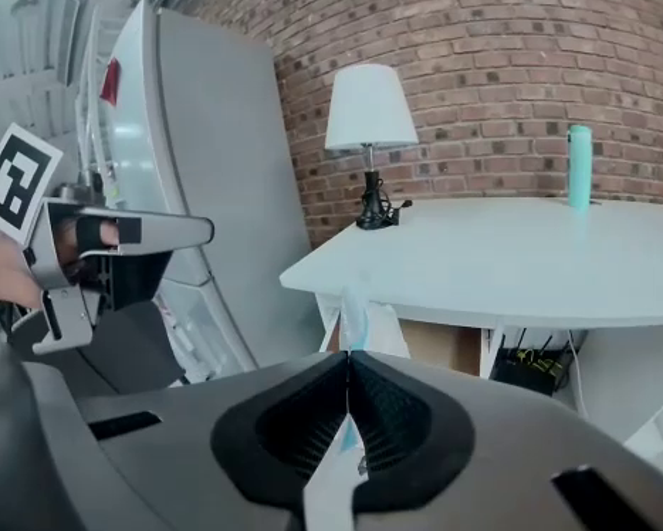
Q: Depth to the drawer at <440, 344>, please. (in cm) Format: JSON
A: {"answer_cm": 40.5}
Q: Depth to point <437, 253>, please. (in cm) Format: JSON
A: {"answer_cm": 32.7}
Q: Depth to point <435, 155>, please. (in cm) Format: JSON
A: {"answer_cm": 61.3}
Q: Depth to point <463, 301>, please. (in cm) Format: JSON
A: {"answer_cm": 21.3}
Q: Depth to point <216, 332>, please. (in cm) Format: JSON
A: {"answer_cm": 62.0}
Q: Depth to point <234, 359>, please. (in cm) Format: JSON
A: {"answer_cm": 65.9}
